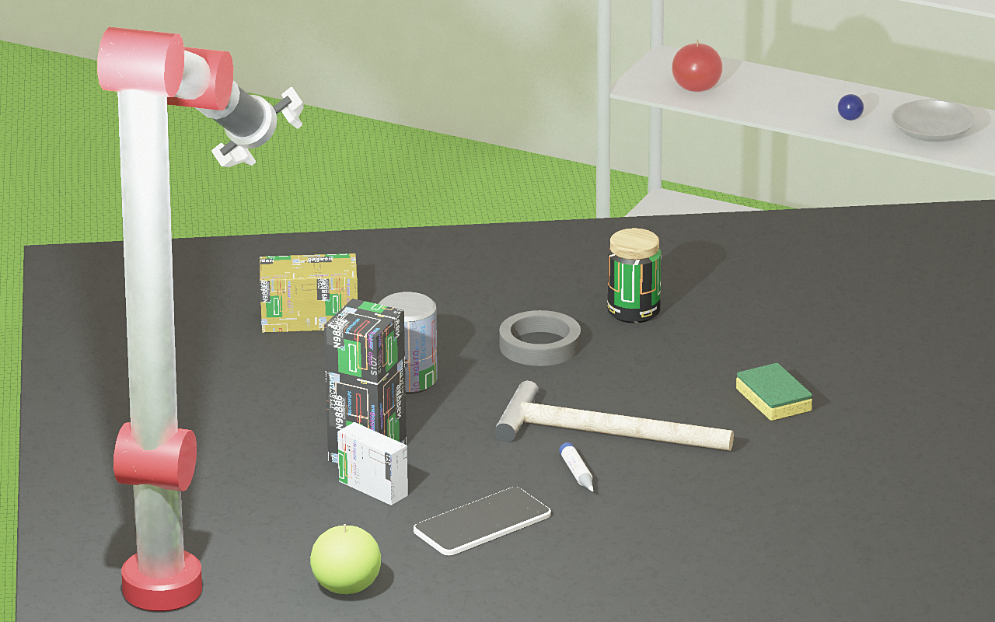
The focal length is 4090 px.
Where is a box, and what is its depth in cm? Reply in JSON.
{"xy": [365, 372], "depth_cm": 489.9}
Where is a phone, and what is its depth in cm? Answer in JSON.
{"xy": [481, 521], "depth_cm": 484.6}
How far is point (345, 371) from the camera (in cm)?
491.2
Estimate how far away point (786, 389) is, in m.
5.085
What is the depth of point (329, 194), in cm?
764.7
